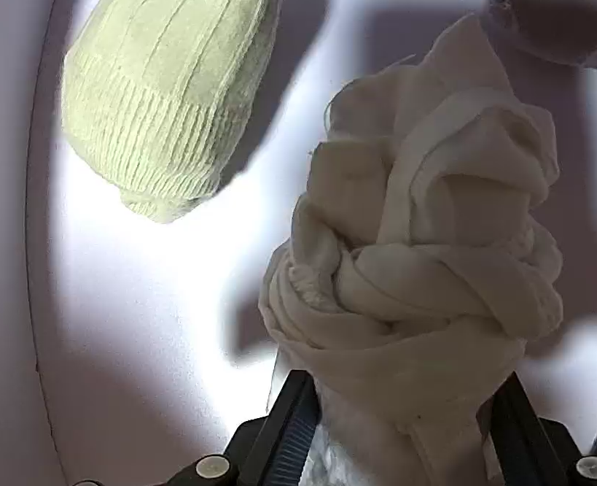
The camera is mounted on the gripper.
Measure the knotted cream scarf at <426, 220> to pixel <590, 211>, straight line.
A: 108 mm B: 51 mm

A

How far from the camera would you say the knotted cream scarf at <426, 220> is?
A: 79 mm B: 362 mm C: 773 mm D: 169 mm

A

Depth to pixel <229, 189>, please.
A: 78 mm B: 18 mm C: 37 mm D: 162 mm

D

how far away is pixel <480, 219> from the camera in this shot
A: 79 mm B: 161 mm

A

Taking pixel <391, 298> as the reference, how far behind it is pixel <531, 85> in depth?
A: 66 mm B: 46 mm C: 94 mm

A

Let me know the depth of pixel <590, 211>.
A: 297 mm B: 143 mm

B

